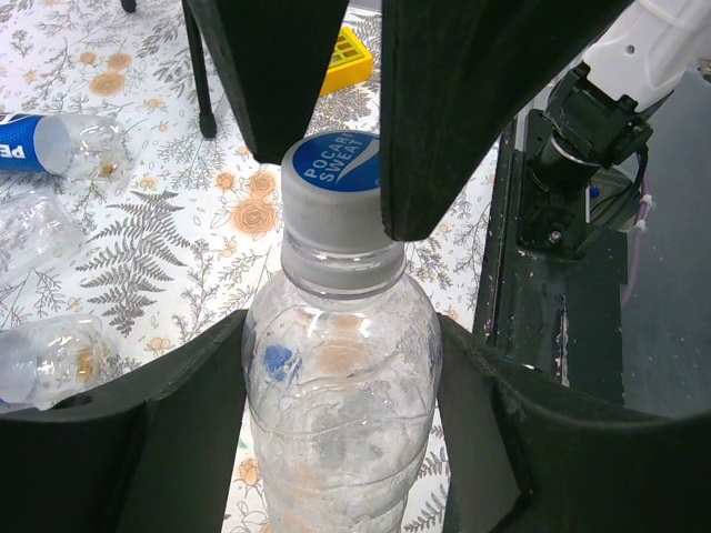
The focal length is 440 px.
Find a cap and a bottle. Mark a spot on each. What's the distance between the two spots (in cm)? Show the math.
Cap: at (329, 169), depth ~ 9.4 cm
Bottle: at (341, 341), depth ~ 10.9 cm
Gap in the image plane ~ 3.9 cm
Depth gap = 10.9 - 9.4 = 1.5 cm
Distance = sqrt(gap in the image plane**2 + depth gap**2) = sqrt(3.9**2 + 1.5**2) = 4.2 cm
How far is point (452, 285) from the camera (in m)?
0.424
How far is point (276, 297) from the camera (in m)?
0.116
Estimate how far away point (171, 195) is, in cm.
44.9
